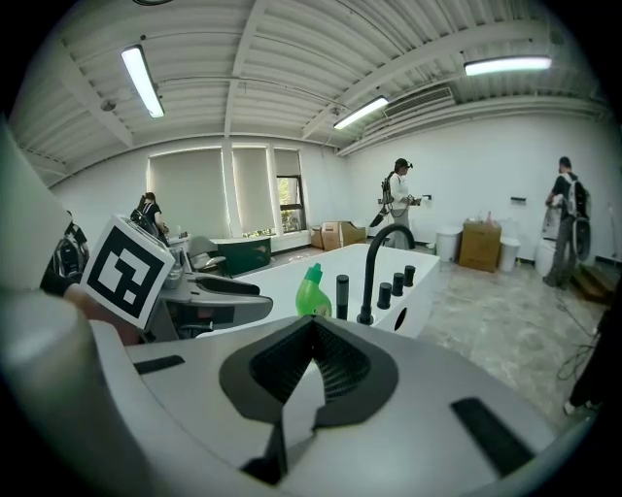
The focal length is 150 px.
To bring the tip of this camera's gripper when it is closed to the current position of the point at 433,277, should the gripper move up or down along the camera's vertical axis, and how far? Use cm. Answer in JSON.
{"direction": "down", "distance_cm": 12.8}

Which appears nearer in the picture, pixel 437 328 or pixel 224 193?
pixel 437 328

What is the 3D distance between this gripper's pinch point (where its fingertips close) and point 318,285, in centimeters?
16.0

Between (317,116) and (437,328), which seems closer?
(437,328)

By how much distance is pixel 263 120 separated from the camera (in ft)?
7.42

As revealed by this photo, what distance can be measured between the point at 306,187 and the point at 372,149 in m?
1.94

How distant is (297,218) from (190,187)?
256.0cm

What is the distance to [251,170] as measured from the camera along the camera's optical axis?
110.58 inches

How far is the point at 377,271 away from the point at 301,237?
2.60 metres

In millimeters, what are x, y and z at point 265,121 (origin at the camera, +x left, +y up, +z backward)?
(941, 2484, -2311)

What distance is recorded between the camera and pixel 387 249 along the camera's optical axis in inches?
41.39

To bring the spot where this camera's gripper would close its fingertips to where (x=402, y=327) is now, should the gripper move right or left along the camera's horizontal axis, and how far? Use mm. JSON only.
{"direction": "right", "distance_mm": 404}

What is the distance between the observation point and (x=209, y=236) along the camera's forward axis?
2611 mm

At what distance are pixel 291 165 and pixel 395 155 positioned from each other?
2.43 m

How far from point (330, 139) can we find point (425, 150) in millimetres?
2264

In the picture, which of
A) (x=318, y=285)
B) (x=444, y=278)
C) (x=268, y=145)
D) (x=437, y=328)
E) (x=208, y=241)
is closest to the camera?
(x=318, y=285)

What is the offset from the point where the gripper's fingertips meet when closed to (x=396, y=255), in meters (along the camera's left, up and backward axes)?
(-0.607, -0.009, -0.880)

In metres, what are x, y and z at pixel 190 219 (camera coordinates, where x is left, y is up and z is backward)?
(2.410, 0.536, -2.357)

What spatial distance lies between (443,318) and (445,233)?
148.8cm

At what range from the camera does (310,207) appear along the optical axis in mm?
3575

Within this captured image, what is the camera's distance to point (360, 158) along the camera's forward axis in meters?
3.51

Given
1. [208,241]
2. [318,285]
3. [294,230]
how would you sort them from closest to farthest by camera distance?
1. [318,285]
2. [208,241]
3. [294,230]

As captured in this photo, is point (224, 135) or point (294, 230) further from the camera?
point (294, 230)

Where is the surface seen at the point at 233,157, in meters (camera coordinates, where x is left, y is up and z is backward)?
(1.661, 1.870, -2.572)

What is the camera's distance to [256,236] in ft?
10.38

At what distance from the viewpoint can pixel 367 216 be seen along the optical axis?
12.475 feet

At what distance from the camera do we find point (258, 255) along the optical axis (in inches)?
98.73
